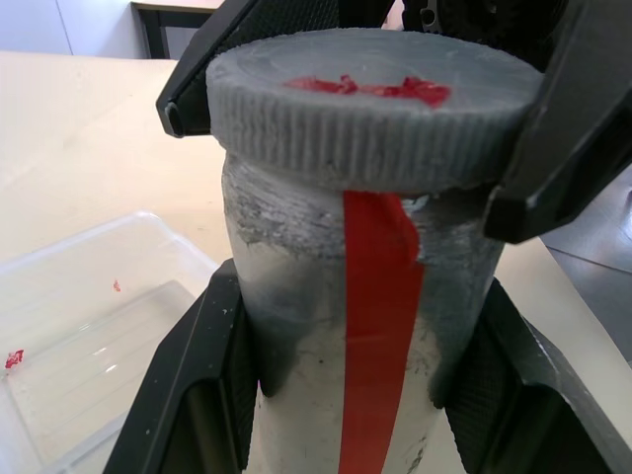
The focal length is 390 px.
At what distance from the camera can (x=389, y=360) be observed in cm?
6.1

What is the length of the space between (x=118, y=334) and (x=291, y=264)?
0.147m

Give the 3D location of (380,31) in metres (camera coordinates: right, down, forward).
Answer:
(0.013, -0.040, 0.075)

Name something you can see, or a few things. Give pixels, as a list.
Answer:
- box [89, 297]
- flat round lid [370, 113]

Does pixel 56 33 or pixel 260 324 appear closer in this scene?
pixel 260 324

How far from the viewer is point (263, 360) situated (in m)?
0.072

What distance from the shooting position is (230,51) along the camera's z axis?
6.1cm

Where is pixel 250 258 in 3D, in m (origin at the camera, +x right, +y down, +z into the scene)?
(-0.010, 0.003, 0.062)

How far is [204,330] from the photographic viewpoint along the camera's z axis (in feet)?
0.212

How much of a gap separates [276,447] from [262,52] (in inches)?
2.99

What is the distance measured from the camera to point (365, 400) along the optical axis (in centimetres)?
6.5

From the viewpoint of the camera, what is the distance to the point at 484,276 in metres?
0.059

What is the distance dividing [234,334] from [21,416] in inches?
5.00

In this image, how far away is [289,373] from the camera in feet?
0.220

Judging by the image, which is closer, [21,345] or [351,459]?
[351,459]

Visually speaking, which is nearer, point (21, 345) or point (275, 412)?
point (275, 412)

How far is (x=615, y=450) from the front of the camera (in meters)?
0.054
